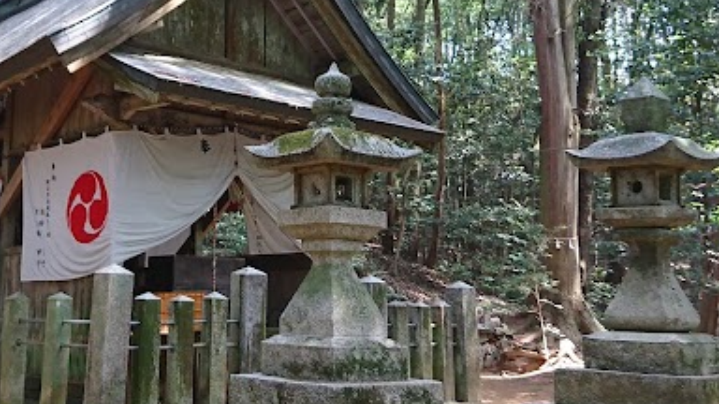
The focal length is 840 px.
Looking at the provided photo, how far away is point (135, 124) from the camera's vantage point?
7.48 m

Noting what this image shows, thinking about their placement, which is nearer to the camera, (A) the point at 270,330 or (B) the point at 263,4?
(A) the point at 270,330

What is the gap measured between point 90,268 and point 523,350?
8176 millimetres

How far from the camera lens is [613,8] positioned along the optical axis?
71.0 ft

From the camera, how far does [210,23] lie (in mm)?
8489

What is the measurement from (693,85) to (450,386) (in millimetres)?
4605

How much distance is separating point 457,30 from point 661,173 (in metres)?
18.9

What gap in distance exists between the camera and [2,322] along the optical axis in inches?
250

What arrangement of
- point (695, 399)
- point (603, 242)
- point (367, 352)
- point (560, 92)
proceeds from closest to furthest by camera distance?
point (367, 352), point (695, 399), point (560, 92), point (603, 242)

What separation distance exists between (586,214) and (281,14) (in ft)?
30.3

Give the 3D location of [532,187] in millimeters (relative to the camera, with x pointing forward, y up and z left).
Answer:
(20751, 360, -3983)

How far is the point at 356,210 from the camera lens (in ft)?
14.2

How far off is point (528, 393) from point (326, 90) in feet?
25.8

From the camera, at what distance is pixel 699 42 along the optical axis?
10.0 meters

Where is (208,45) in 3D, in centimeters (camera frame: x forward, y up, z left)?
(844, 161, 155)

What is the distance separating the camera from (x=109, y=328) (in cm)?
557

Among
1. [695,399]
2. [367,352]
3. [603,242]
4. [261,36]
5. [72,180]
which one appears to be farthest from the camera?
[603,242]

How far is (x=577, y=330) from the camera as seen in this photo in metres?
12.9

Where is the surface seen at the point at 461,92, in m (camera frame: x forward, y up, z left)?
(19.06, 2.44, -2.19)

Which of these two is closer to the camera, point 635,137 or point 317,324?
point 317,324

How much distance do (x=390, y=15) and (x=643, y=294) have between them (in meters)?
14.1

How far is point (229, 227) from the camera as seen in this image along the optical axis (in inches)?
638

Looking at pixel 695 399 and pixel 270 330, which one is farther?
pixel 270 330
